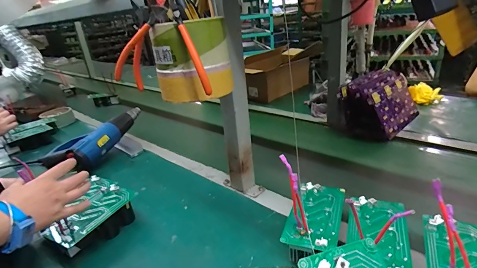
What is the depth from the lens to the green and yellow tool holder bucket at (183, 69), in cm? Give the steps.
Opposite edges: (187, 20), (199, 101)
Actual size parallel to the image plane ≈ 13.5 cm
Apparent size = √((199 - 187)² + (101 - 20)²) = 82 px
Focal length ≈ 290 px
Depth = focal length × actual size / apparent size = 290 × 13.5 / 82 = 47.7 cm
